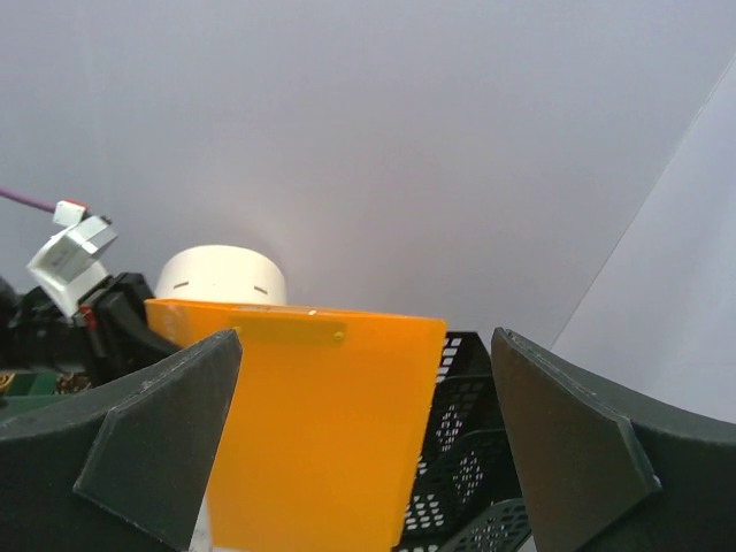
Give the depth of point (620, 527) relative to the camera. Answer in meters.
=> 0.073 meters
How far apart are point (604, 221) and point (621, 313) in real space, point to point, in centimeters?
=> 13.7 centimeters
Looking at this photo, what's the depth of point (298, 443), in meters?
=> 0.419 meters
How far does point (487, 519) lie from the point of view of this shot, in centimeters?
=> 49.4 centimeters
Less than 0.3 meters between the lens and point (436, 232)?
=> no
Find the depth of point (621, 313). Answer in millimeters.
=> 602 millimeters
